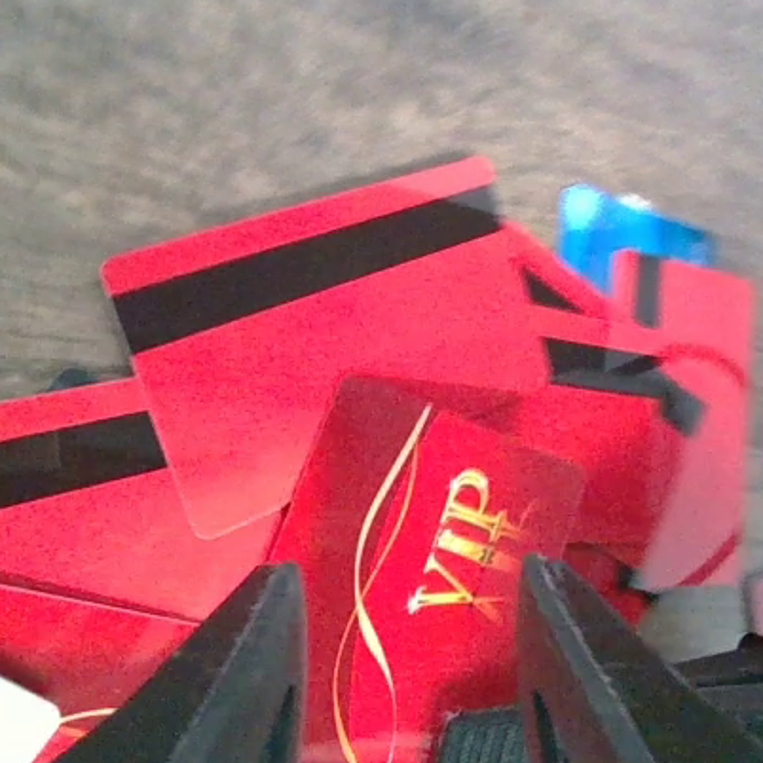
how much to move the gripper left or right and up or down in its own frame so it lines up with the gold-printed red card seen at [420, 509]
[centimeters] Right: 0.2 cm / down: 2.1 cm.
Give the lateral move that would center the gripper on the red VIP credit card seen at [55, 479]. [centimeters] Left: 6.1 cm.
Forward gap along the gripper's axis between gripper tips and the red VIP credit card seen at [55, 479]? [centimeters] 3.2 cm.
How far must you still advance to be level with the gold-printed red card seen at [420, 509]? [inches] 1.8 in.
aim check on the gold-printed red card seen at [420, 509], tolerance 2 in Yes.
